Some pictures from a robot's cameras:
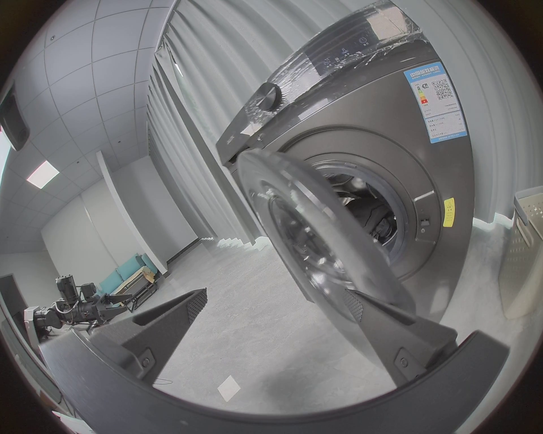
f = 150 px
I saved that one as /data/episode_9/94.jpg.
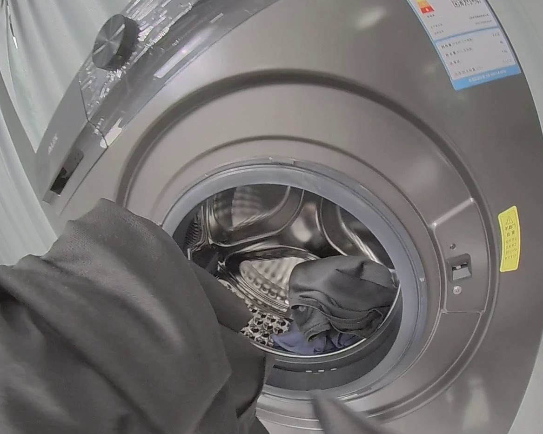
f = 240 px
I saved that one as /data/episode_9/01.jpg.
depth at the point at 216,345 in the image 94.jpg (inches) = 25.9
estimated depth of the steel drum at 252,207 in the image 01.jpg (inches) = 21.1
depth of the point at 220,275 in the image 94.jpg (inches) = 58.4
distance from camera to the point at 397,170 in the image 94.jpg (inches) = 7.5
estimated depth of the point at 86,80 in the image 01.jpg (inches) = 8.8
